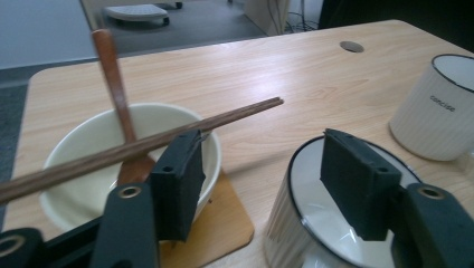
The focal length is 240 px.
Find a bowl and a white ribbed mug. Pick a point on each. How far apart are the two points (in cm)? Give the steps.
Bowl: at (73, 201), depth ≈ 17.2 cm
White ribbed mug: at (432, 122), depth ≈ 25.8 cm
Offset across the image ≈ 33.2 cm
Depth offset = 25.8 - 17.2 = 8.6 cm
Total distance = √(offset across the image² + depth offset²) = √(33.2² + 8.6²) = 34.3 cm
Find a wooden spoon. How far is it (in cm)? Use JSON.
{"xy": [136, 166], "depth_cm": 19.7}
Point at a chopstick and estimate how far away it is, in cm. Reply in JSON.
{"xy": [37, 181], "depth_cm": 14.4}
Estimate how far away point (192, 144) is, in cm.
8.9
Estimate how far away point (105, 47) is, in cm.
21.0
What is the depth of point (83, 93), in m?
0.325
